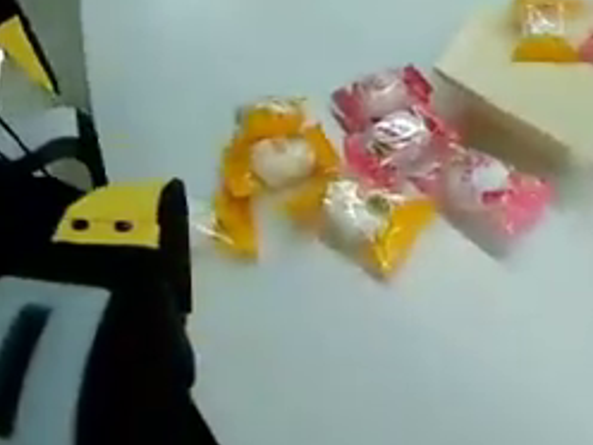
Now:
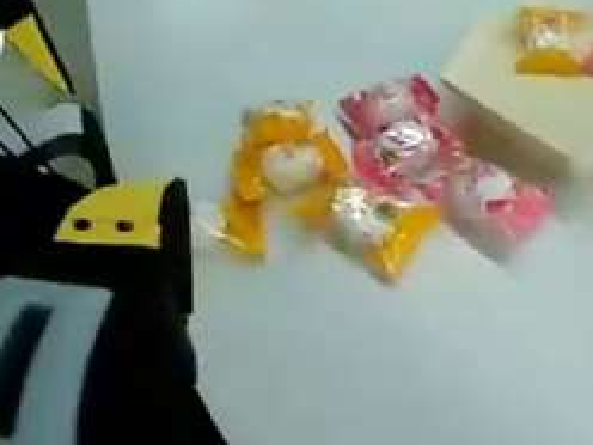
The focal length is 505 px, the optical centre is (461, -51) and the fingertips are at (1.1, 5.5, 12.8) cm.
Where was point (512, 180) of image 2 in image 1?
[509, 170]
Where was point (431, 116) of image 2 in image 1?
[424, 106]
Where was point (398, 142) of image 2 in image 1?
[391, 134]
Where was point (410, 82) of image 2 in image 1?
[402, 73]
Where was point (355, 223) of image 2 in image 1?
[349, 219]
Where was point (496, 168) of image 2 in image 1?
[491, 158]
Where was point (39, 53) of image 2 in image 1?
[24, 53]
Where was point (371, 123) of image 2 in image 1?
[364, 115]
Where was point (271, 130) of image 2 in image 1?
[261, 125]
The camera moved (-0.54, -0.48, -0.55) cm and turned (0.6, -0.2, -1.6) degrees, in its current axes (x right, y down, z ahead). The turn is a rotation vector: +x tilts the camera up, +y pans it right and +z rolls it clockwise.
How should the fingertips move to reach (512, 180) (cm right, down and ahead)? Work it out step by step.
Match in image 1: (509, 170)
Lens distortion: too large to triangulate
Estimated depth ≈ 25.3 cm
Right of the camera ≈ 2.8 cm
Down from the camera ≈ 12.6 cm
From the fingertips = (right, down, depth) - fingertips = (2.8, 12.6, 25.3) - (1.1, 5.5, 12.8) = (1.7, 7.1, 12.5) cm
Would the fingertips close on that exact spot? no
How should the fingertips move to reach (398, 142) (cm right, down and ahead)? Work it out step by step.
Match in image 1: (391, 134)
Lens distortion: small
Without the rotation = (391, 134) rotated by (-0.6, 0.2, 1.6) degrees = (387, 138)
Shift in x = 387 - 398 = -11 px
Pixels from centre = 387 - 461 = -74 px
Depth = (focal length × move right - pixels from centre × move ahead) / shift = (505 × (-0.54) - (-74) × (-0.55)) / (-11) = (-272.7 - 40.7) / (-11) = -313.4 / (-11) = 28.5 cm
Right of the camera ≈ -3.8 cm
Down from the camera ≈ 11.6 cm
From the fingertips = (right, down, depth) - fingertips = (-3.8, 11.6, 28.5) - (1.1, 5.5, 12.8) = (-4.9, 6.1, 15.7) cm
Would the fingertips close on that exact spot? no
